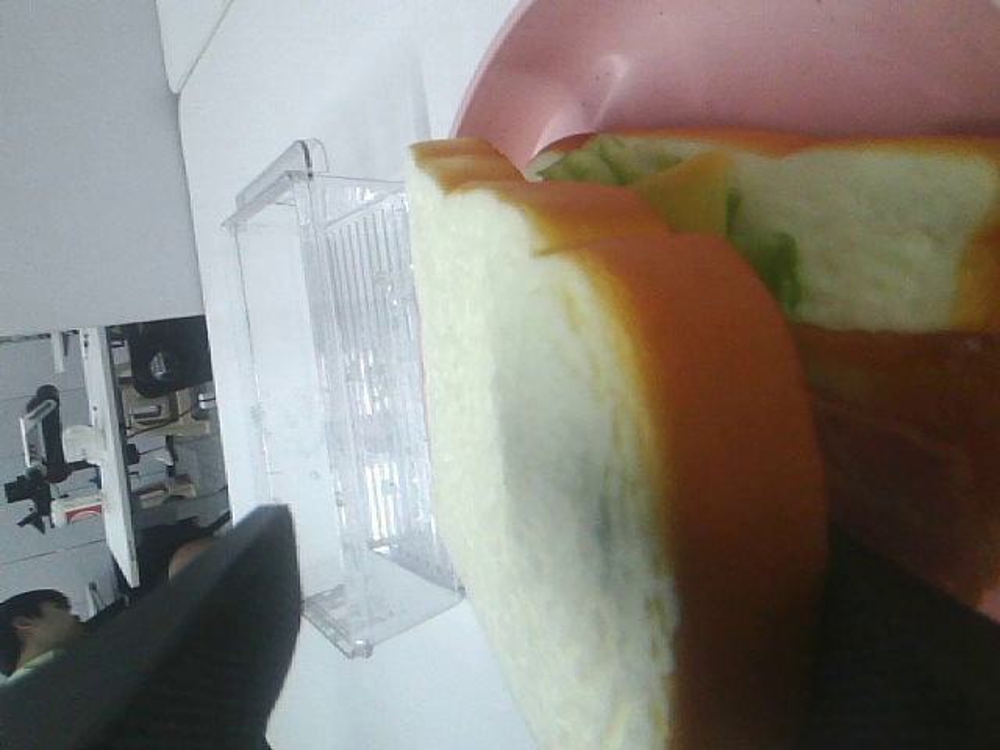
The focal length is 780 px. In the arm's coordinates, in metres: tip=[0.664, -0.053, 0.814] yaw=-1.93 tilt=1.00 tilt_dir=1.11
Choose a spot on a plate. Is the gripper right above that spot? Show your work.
Plate: pixel (571, 66)
Spot straight below the gripper: (548, 533)
Error right in the image ~ -0.074 m (measured parallel to the ground, though from here the point appears right of the landing spot)
Error up in the image ~ 0.077 m
Image right, in the arm's axes = (cos(yaw), sin(yaw)) = (cos(-1.93), sin(-1.93)) = (-0.352, -0.936)
Image up, in the arm's axes = (-sin(yaw), cos(yaw)) = (0.936, -0.352)
Move = error right * image right + error up * image up = -0.074 * (-0.352, -0.936) + 0.077 * (0.936, -0.352) = (0.098, 0.042) m
New position = tip + move = (0.664, -0.053) + (0.098, 0.042) = (0.762, -0.011) m
Distance to move = sqrt(0.098**2 + 0.042**2) = 0.107 m
Lined up (within 0.02 m)? 0.107 >= 0.02, so no
